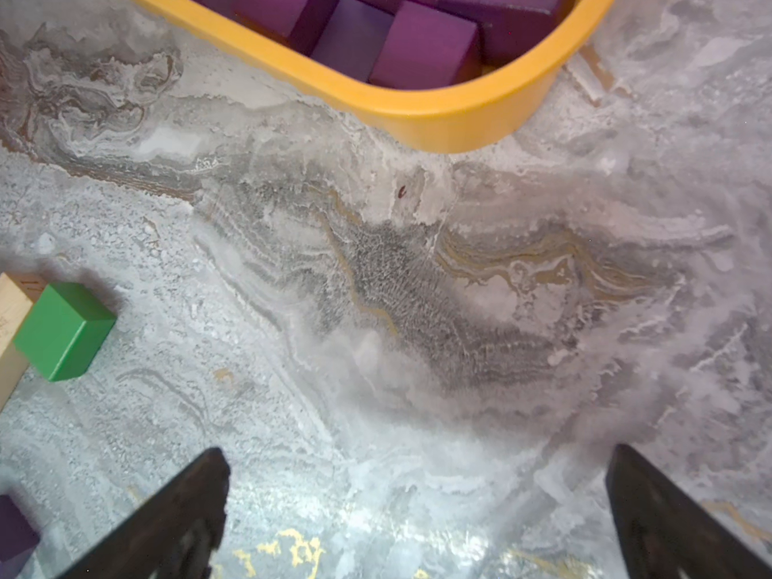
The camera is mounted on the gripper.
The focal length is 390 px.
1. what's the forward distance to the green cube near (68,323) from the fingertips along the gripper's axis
About 2.9 inches.
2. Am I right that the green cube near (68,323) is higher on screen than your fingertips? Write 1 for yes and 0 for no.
1.
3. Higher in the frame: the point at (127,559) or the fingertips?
The fingertips.
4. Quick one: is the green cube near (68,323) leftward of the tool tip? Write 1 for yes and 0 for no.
1
